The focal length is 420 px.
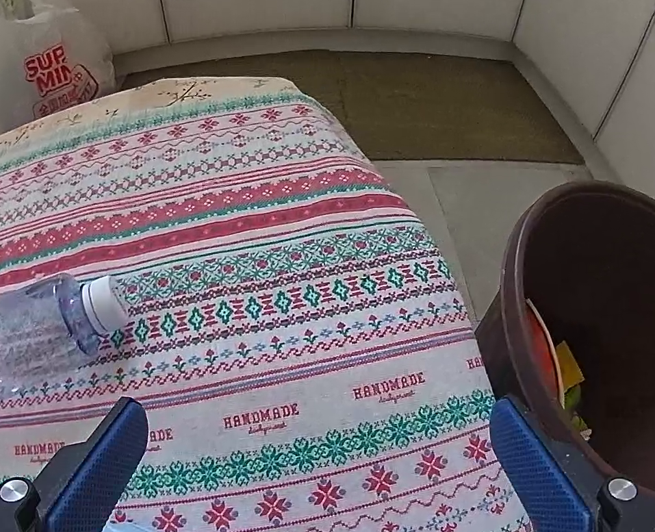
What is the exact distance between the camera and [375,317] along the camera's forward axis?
0.24 m

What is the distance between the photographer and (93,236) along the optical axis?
0.906ft

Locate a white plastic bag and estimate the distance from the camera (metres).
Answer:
(26, 57), 0.537 metres

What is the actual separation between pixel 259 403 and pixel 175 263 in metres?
0.11

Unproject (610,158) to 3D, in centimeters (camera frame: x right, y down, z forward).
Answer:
(50.5, -19.7, 61.4)

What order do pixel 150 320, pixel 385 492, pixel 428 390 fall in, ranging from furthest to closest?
1. pixel 150 320
2. pixel 428 390
3. pixel 385 492

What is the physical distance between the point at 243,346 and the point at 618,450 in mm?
403

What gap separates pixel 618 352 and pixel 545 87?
2.274ft

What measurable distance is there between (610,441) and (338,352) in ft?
1.21

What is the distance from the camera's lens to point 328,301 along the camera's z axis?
0.826 feet

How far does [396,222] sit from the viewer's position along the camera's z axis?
0.29 meters

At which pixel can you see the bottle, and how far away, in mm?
[6, 345], 189 mm

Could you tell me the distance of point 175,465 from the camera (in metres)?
0.20

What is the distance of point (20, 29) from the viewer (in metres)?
0.50

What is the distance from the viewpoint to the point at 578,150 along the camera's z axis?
74.9 cm

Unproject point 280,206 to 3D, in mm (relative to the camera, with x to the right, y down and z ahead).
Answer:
(-33, -42, 298)

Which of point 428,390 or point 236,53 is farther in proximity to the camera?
point 236,53

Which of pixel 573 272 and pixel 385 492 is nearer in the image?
pixel 385 492

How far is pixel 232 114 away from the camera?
35.9cm
